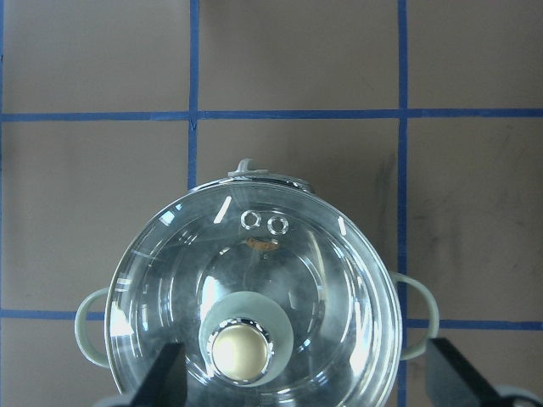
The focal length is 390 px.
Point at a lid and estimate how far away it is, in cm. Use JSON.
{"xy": [251, 273], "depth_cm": 39.1}
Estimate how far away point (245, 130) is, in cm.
45.9
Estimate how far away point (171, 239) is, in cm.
34.8
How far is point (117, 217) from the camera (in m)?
0.466
